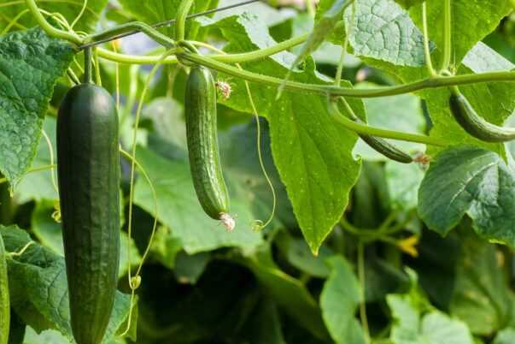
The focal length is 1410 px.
Operator: Estimate the distance between the camera and the large green leaf at (297,133).
1: 70.4 cm 2: 43.7 cm 3: 113.4 cm
Robot: 3
Operator: Can you tell how much farther the camera is from the spot at (465,2) than from the hanging cucumber at (90,204)?
1: 21.3 cm 2: 5.8 cm 3: 8.9 cm 4: 13.8 cm
Robot: 4
Operator: Depth of the spot at (24,150) from the viewer?
1: 27.6 cm 2: 88.2 cm 3: 15.4 cm 4: 49.3 cm
Robot: 2
Operator: Estimate the real-world distance between the spot at (24,150) and the hanging cucumber at (90,204).
1: 11.0 cm 2: 5.4 cm 3: 46.2 cm 4: 22.6 cm
Robot: 2
Operator: Can you tell how far the spot at (468,169) is from the camera?
1: 95.9 cm 2: 181.4 cm
Robot: 1
Operator: the depth at the spot at (440,111)?
1: 210.8 cm 2: 55.9 cm 3: 108.5 cm
Robot: 3
